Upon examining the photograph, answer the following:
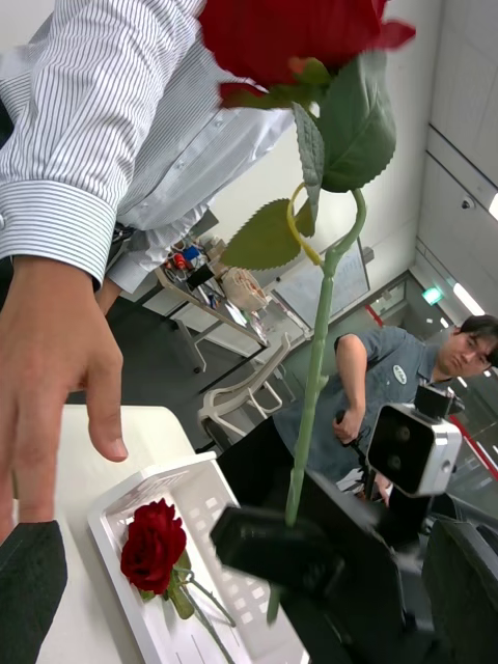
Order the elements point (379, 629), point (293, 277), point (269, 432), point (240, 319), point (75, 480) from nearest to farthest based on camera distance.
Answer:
1. point (379, 629)
2. point (75, 480)
3. point (269, 432)
4. point (240, 319)
5. point (293, 277)

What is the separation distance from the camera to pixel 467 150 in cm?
320.1

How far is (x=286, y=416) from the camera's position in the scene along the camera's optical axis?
152.0 cm

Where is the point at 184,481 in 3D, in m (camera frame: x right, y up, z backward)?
(-0.121, -0.291, -0.788)

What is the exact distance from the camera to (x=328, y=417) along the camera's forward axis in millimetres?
1432

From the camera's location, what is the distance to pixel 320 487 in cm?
23.5

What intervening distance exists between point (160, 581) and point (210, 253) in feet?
8.478

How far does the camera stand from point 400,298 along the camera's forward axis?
5666mm

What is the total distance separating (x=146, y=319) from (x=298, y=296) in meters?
1.524

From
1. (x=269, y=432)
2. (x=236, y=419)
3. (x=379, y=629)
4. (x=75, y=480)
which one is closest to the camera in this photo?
(x=379, y=629)

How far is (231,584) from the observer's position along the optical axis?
73.3 cm

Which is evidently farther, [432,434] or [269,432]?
[269,432]

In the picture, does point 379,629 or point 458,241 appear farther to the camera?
point 458,241

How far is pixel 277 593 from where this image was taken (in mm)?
216

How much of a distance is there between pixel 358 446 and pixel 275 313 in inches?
102.30

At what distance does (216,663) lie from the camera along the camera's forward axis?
24.31 inches

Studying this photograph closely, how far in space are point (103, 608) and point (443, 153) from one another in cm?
401.7

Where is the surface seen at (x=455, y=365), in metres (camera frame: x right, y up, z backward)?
(0.667, -0.107, -1.291)

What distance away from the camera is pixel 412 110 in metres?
3.132

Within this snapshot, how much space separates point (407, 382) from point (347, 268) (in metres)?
2.911

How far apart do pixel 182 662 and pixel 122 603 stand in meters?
0.139

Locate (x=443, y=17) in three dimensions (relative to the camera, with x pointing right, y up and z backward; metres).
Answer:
(1.260, 2.022, -2.579)

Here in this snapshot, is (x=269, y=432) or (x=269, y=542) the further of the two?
(x=269, y=432)
